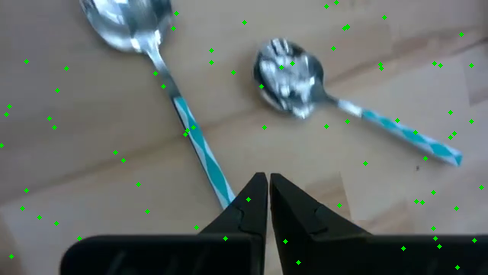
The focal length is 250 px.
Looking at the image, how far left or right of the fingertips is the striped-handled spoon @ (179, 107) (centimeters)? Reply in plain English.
4.3 centimetres left or so.
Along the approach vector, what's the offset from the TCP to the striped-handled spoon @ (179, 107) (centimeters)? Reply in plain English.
Something like 2.2 centimetres.
